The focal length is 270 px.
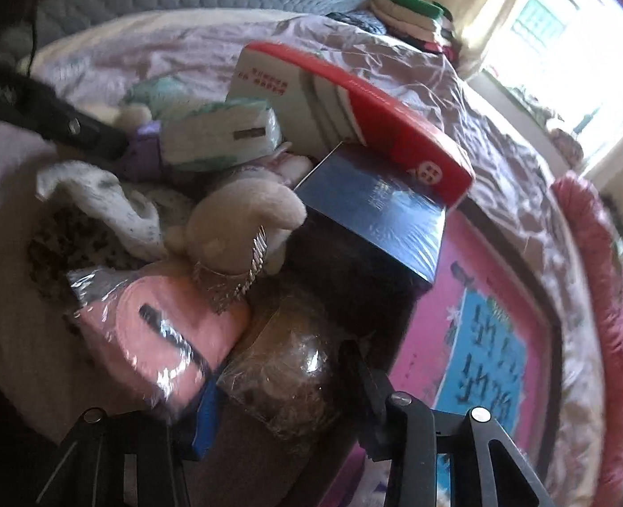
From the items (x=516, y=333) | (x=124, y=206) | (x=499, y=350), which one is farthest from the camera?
(x=516, y=333)

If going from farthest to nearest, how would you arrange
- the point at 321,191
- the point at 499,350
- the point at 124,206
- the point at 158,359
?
the point at 499,350 > the point at 321,191 > the point at 124,206 > the point at 158,359

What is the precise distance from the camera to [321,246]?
11.0 cm

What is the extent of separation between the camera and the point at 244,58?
0.14 m

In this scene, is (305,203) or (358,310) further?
(358,310)

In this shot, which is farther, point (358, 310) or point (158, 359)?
point (358, 310)

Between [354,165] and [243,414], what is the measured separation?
0.12 meters

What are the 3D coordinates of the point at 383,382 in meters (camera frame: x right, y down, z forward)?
(0.026, 0.044, 0.084)

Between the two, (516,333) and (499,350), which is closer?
(499,350)

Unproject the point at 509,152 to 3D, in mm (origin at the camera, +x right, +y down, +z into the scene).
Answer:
(534, -280, 558)

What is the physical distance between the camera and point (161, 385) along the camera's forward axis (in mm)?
58

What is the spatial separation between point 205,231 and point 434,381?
0.15 metres

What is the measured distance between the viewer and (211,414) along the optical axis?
0.237 feet

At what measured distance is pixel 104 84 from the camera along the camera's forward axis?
0.17 m

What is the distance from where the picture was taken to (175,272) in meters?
0.08

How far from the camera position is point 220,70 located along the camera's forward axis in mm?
246

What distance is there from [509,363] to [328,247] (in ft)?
0.67

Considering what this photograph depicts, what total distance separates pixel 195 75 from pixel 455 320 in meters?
0.33

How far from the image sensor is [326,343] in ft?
0.34

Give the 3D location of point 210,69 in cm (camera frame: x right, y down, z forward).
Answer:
(-10.6, -20.9, 24.3)

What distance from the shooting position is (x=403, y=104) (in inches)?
6.43

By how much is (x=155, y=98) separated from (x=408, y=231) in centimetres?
18.4

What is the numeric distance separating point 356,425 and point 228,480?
0.192 ft
